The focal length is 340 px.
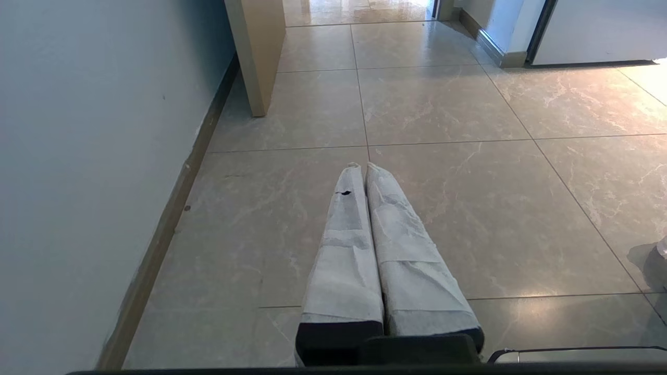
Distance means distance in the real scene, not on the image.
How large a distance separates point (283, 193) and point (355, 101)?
0.604 metres

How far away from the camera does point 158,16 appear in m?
0.963

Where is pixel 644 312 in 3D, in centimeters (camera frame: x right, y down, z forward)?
(71.2, 27.5, 77.8)

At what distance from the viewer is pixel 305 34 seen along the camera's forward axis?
6.649ft

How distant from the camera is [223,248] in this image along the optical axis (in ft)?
3.105

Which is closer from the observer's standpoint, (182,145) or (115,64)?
(115,64)

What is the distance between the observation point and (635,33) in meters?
1.508

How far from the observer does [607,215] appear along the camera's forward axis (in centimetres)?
97.8

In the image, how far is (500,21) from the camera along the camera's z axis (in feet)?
5.357

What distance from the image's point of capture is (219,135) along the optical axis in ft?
4.345

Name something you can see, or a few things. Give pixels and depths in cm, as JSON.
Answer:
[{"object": "hallway", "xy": [459, 198], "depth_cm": 104.9}]

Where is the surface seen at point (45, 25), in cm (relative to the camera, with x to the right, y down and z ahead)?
(-49.1, -28.4, 57.7)

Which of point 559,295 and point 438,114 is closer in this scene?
point 559,295

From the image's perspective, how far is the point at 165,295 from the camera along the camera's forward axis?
0.850 m

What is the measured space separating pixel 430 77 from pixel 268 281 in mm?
1226

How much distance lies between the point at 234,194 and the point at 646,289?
1130mm

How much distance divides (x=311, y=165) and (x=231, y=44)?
90.6cm

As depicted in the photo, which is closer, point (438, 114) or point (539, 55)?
point (438, 114)
